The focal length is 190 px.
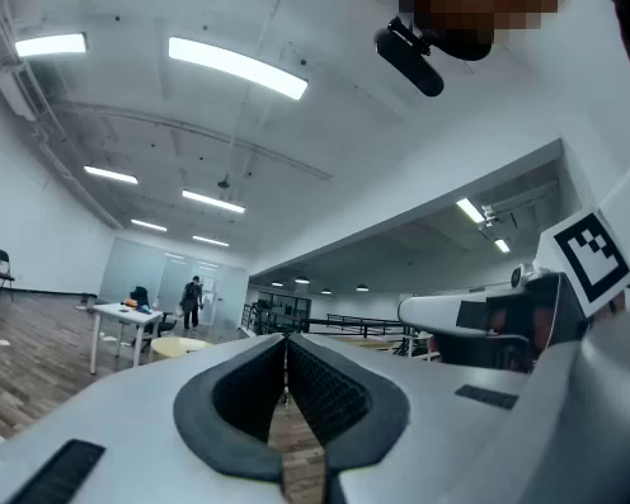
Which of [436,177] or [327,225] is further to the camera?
[327,225]

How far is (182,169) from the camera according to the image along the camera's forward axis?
3.435 m

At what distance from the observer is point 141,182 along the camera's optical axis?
3806 millimetres

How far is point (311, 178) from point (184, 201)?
3998mm

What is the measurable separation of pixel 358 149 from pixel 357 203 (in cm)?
93.9

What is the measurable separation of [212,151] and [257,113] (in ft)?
4.702

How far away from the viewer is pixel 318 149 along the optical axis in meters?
2.771

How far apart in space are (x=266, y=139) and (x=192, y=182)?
2.657 meters

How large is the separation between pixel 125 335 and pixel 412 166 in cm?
517.4

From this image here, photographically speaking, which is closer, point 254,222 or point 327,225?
point 327,225

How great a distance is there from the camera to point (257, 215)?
5557 mm

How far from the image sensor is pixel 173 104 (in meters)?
1.784

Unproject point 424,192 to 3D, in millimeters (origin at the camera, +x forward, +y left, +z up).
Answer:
(1678, -1045, 544)

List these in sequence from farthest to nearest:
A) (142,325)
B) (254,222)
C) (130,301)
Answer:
(254,222), (130,301), (142,325)

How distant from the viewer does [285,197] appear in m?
4.511

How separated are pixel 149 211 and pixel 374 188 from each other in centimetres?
712.5

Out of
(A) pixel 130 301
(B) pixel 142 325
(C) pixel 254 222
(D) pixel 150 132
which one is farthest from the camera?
(C) pixel 254 222

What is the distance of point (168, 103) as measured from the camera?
174.2 centimetres

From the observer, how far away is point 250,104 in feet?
6.489

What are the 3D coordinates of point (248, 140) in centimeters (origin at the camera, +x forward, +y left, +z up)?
(256.5, 99.2, 173.7)

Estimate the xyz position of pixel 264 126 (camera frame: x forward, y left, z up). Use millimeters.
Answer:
(2335, 667, 1788)

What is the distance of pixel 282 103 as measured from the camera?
6.574 feet

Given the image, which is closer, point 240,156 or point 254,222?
point 240,156
